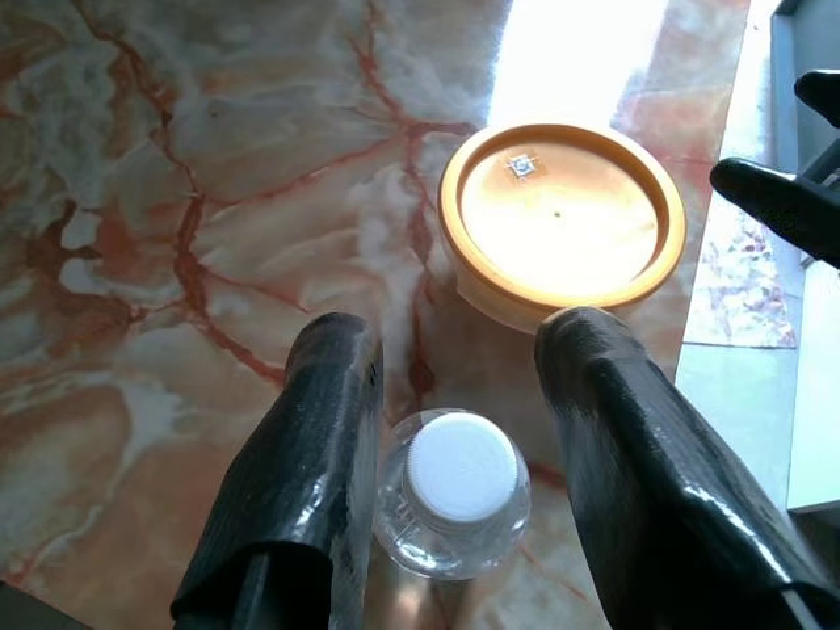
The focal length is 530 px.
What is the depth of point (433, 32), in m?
0.424
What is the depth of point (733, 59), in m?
0.418
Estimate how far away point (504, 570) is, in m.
0.247
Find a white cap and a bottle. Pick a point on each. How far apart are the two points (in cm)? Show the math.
White cap: at (462, 458), depth ≈ 13.3 cm
Bottle: at (453, 495), depth ≈ 12.9 cm
Offset in the image plane ≈ 0.8 cm
Depth offset = 13.3 − 12.9 = 0.4 cm
Distance = √(offset in the image plane² + depth offset²) = √(0.8² + 0.4²) = 0.9 cm
